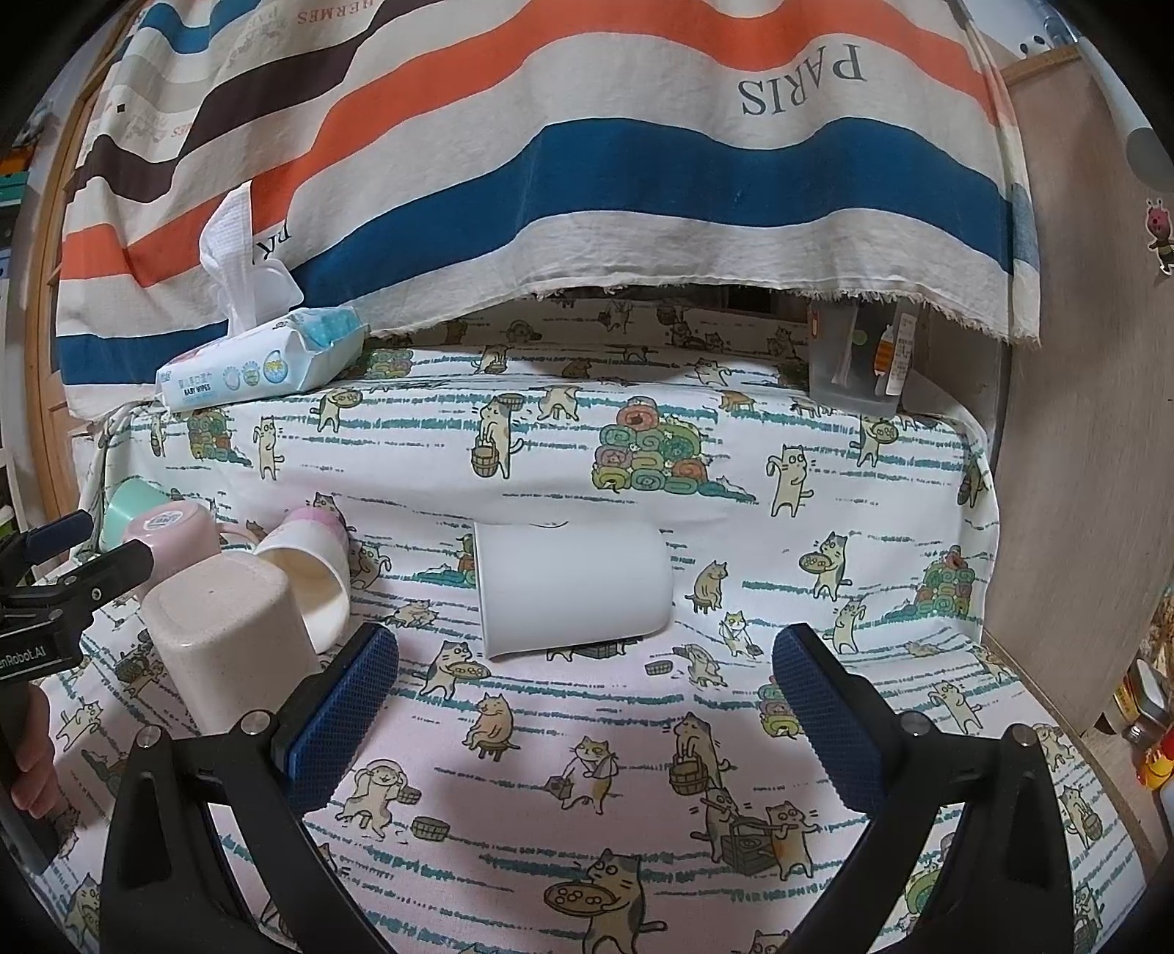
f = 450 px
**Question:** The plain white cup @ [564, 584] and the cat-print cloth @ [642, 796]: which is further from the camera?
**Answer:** plain white cup

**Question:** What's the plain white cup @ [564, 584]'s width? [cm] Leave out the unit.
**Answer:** 7.0

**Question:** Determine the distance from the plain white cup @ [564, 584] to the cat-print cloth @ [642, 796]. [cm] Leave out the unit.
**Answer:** 11.8

